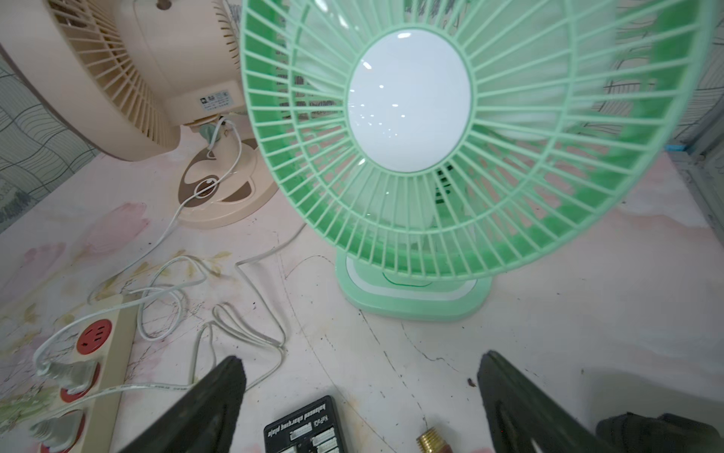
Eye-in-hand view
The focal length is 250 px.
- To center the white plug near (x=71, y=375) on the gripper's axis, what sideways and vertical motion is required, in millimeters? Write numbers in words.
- left two hundred ninety-two millimetres; down one hundred fifty-six millimetres
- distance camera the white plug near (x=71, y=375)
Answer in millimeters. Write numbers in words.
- two hundred fifty-six millimetres
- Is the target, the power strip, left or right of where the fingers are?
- left
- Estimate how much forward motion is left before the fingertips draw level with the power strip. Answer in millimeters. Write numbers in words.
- one hundred forty-seven millimetres
